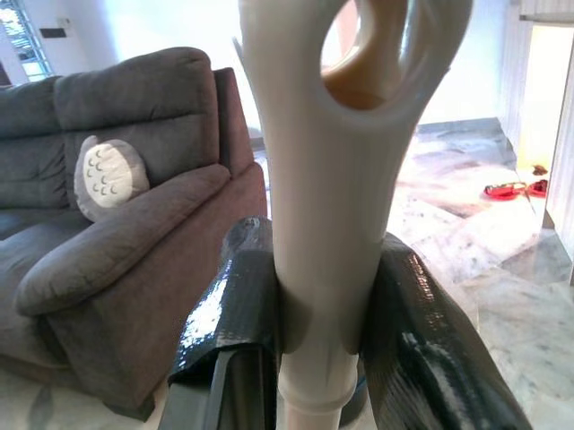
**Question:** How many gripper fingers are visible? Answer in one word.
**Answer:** Two

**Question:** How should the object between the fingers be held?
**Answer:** Firmly, by its narrow shaft

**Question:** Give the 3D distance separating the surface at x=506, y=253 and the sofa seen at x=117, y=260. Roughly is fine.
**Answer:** about 49 inches

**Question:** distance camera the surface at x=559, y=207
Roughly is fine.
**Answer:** about 47 inches

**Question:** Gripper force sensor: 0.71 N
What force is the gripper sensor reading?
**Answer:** The gripper force sensor reads 0.71 N.

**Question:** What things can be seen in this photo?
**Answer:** There is a grey-brown sofa with a pale cushion, a cream handle with holes held by black gripper fingers, and a red item on the floor.

